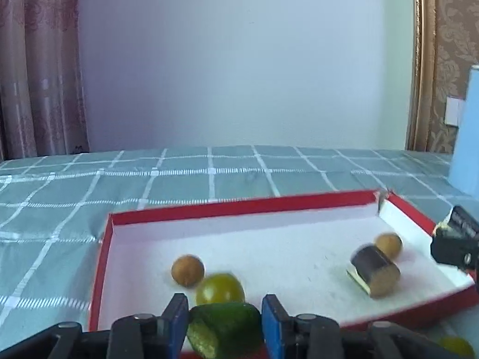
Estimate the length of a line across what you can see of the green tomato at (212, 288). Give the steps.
Physical span ≈ 3.1 cm
Opposite edges: (196, 290), (242, 287)
Apparent span = √((242 - 196)² + (290 - 287)²) = 46 px
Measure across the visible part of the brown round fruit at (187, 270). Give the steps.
Physical span ≈ 2.6 cm
Opposite edges: (176, 282), (199, 259)
Apparent span = √((199 - 176)² + (282 - 259)²) = 33 px
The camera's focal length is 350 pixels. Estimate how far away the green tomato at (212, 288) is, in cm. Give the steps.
Distance from the camera = focal length × physical span / apparent span = 350 × 3.1 / 46 = 23.6 cm
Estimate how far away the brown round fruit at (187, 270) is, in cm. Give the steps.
Distance from the camera = focal length × physical span / apparent span = 350 × 2.6 / 33 = 27.6 cm
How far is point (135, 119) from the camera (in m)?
1.257
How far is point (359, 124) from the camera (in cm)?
110.9
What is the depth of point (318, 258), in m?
0.319
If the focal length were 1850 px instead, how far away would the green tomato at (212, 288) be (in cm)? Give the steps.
Distance from the camera = focal length × physical span / apparent span = 1850 × 3.1 / 46 = 124.7 cm
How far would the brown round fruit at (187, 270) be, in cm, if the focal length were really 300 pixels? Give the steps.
Distance from the camera = focal length × physical span / apparent span = 300 × 2.6 / 33 = 23.6 cm
